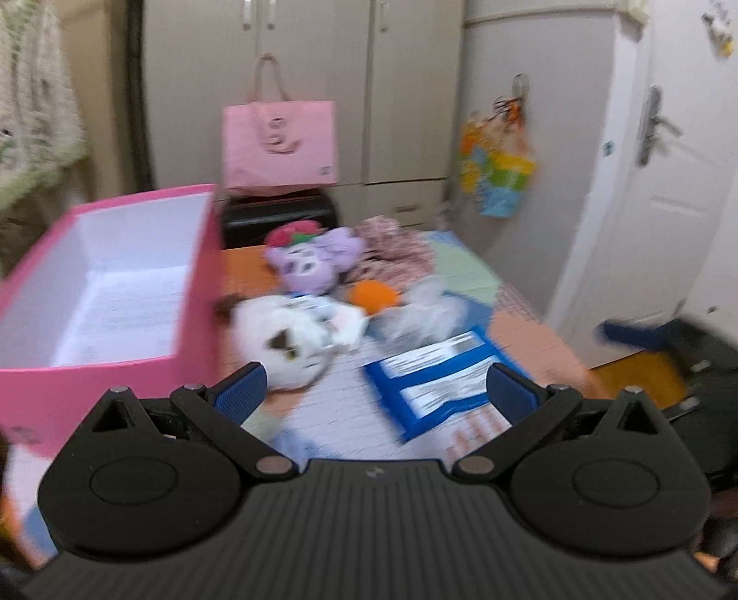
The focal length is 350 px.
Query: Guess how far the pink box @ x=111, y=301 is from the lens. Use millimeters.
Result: Looks like 326 millimeters.
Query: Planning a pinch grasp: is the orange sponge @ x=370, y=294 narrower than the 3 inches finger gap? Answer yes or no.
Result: Yes.
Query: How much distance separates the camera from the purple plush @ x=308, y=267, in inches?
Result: The purple plush @ x=308, y=267 sits about 14.1 inches away.
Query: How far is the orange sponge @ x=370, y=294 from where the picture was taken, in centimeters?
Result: I'd say 32.8 centimeters.
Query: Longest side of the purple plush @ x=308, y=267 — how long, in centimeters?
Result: around 9.5 centimeters
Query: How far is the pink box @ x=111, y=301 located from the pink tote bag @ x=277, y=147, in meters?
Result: About 0.664 meters.
